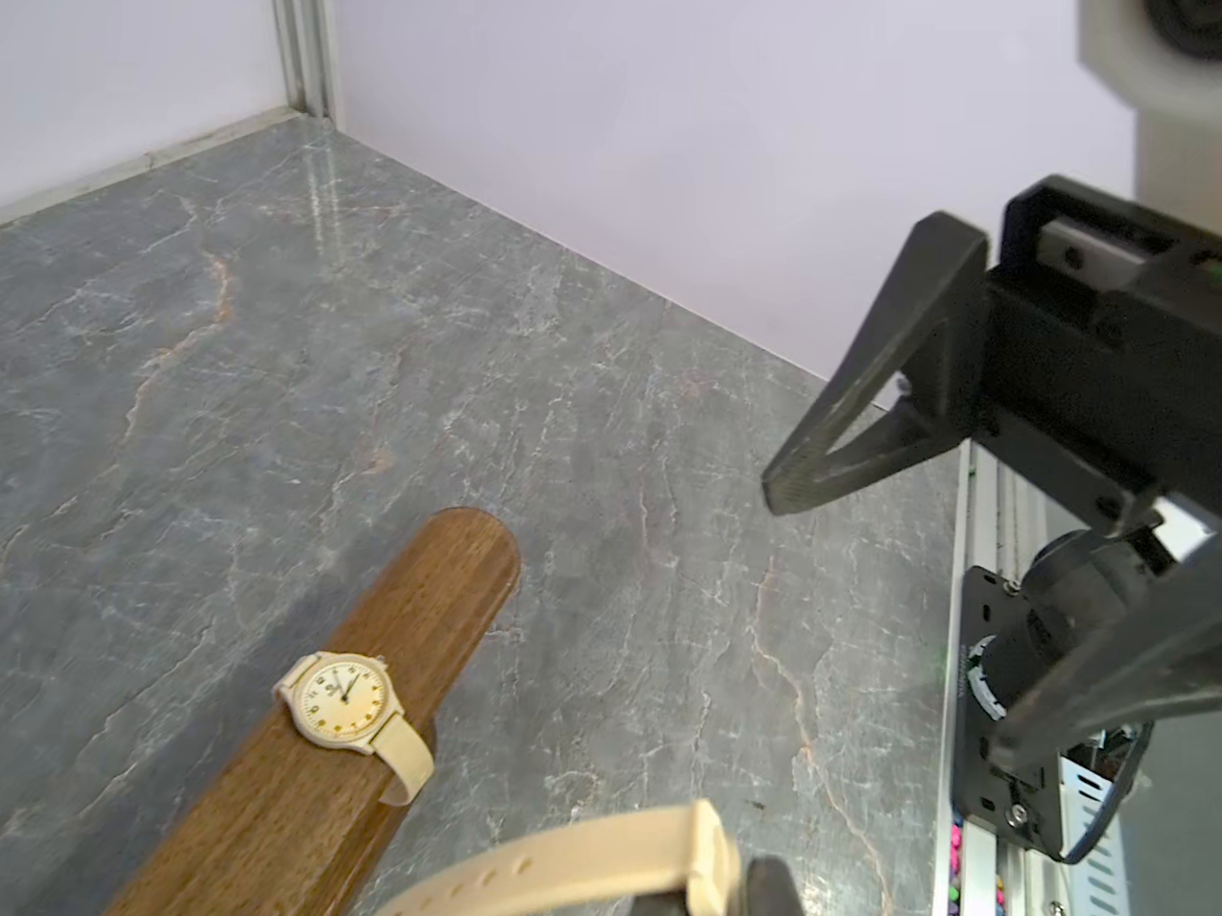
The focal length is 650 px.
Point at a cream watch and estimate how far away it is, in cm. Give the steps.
Location: (335, 691)
Opposite edges: (298, 662), (431, 772)
Span in pixels = sqrt((431 - 298)**2 + (772 - 662)**2) = 173 px
Physical span ~ 6.3 cm
Distance = focal length * physical span / span in pixels = 650 * 6.3 / 173 = 23.7 cm
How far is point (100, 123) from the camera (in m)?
0.501
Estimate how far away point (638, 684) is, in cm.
37.5
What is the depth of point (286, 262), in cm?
49.5
